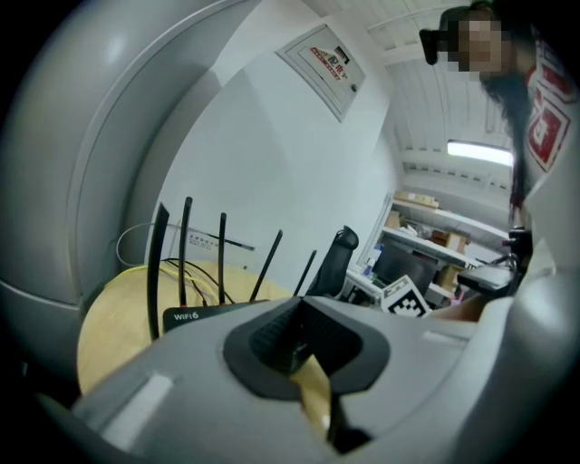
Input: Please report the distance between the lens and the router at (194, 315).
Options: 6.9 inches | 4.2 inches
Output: 6.9 inches
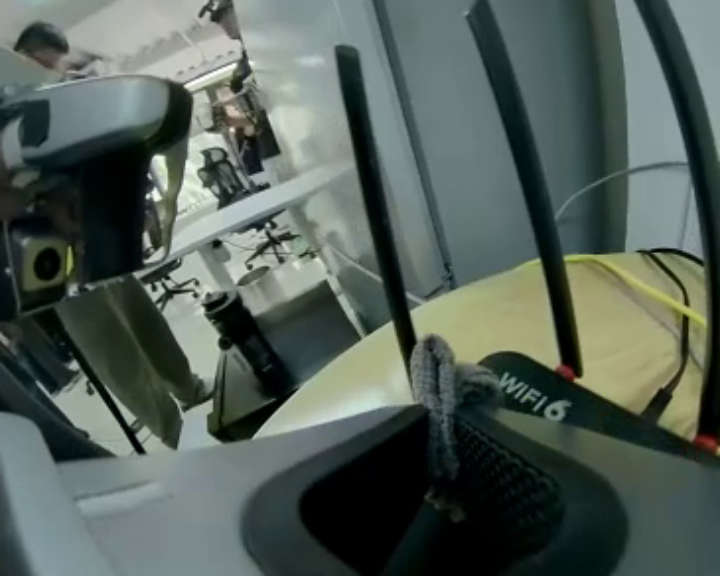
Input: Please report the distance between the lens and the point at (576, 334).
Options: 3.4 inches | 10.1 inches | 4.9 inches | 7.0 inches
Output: 4.9 inches
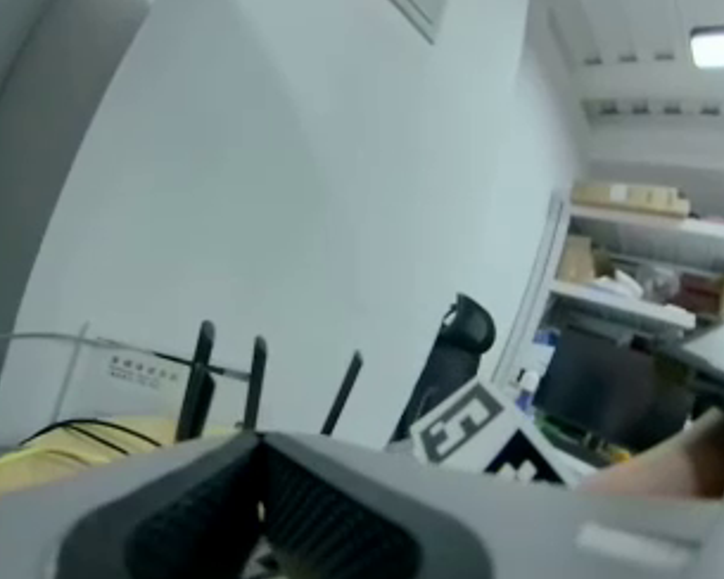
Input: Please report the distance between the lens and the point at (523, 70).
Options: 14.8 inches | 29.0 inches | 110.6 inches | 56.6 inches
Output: 56.6 inches
